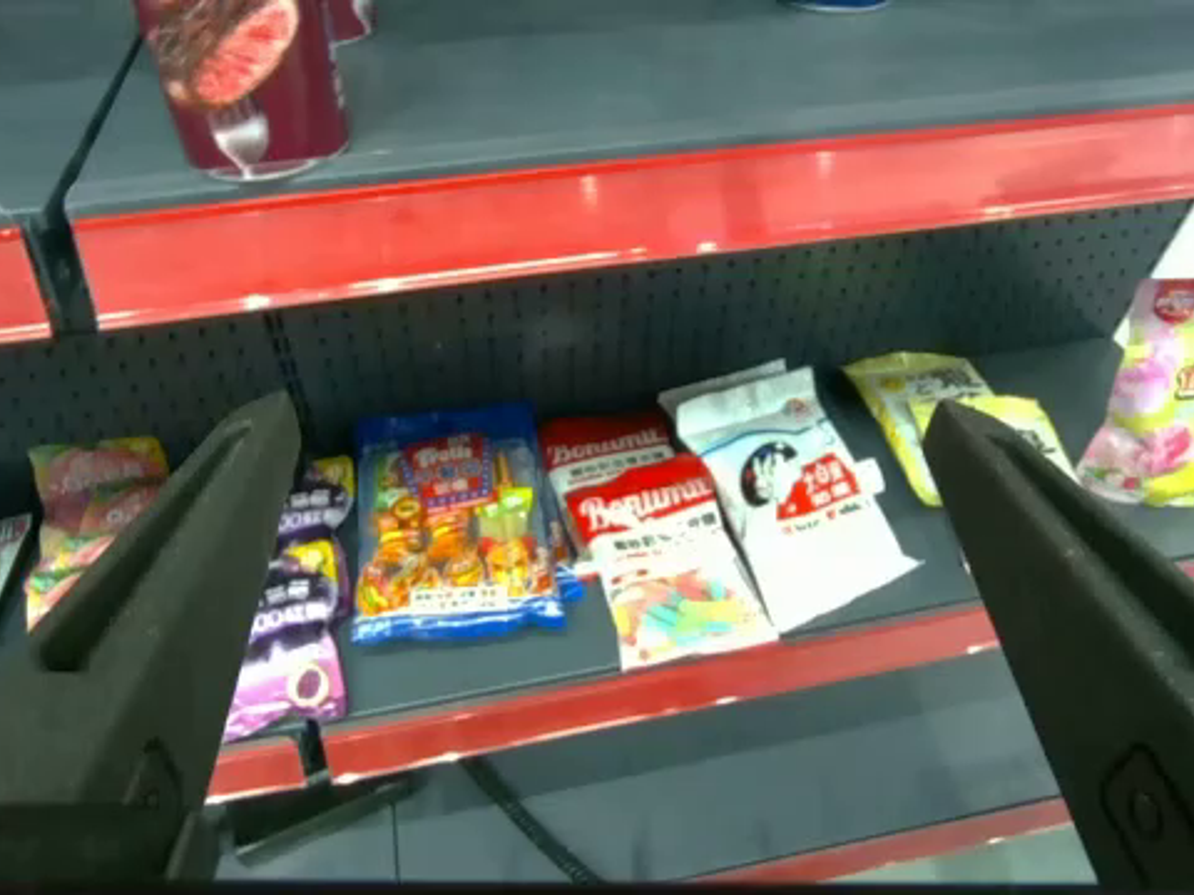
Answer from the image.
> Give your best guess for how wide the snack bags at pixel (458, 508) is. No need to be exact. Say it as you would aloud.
one hundred sixty-three millimetres
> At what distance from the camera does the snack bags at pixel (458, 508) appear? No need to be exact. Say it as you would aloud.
six hundred eighty-five millimetres
